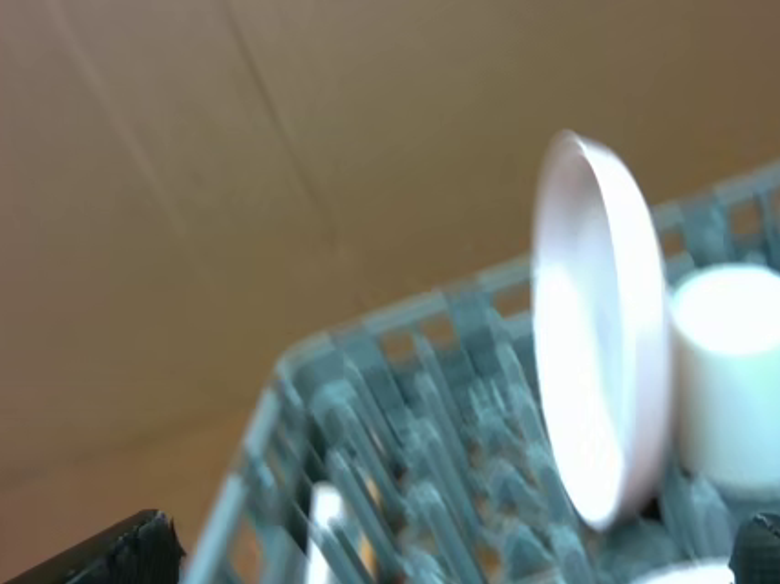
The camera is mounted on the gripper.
Operator: How far would my fingertips travel in a straight line to get to the cup seen at (755, 420)?
Robot: I'd put it at 215 millimeters.
Operator: how far ahead of the gripper tips is the small white bowl seen at (600, 289) along its axis
Robot: About 232 millimeters, forward only.
Operator: Which way is the small white bowl seen at (600, 289) from the fingertips, left or right, and how far?
Robot: Should be 77 millimeters to the right.
